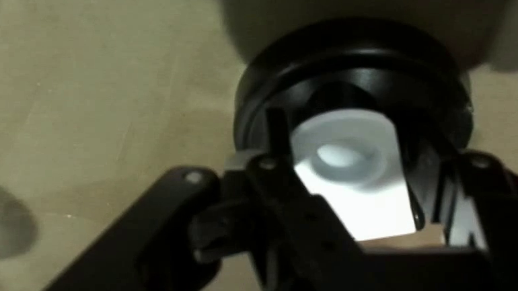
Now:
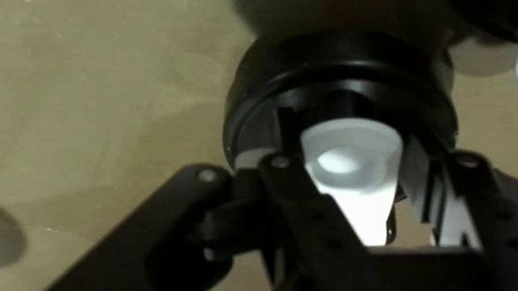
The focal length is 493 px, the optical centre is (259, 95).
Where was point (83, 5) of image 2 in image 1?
out of view
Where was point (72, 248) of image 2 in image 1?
[88, 234]
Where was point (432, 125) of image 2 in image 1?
moved
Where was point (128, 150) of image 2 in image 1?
[142, 116]
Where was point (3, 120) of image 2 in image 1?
out of view
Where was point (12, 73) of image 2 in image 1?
out of view
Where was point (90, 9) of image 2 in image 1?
out of view
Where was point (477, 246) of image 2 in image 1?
on the gripper
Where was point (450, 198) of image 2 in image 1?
on the gripper
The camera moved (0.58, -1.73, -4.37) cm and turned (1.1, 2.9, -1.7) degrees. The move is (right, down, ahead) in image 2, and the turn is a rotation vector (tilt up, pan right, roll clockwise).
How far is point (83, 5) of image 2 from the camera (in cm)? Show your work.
In image 1: out of view, so can't triangulate
Depth ≈ 20.3 cm
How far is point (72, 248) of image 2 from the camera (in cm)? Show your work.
In image 1: (88, 234)
Lens distortion: small
Without the rotation = (88, 234) rotated by (-1.1, -2.9, 1.7) degrees = (54, 241)
Parallax in x = 54 - 72 = -18 px
Pixels from centre = 54 - 259 = -205 px
Depth = (focal length · move right - pixels from centre · move ahead) / parallax = (493 · 0.58 - (-205) · (-4.37)) / (-18) = (285.94 - 895.85) / (-18) = -609.91 / (-18) = 33.9 cm
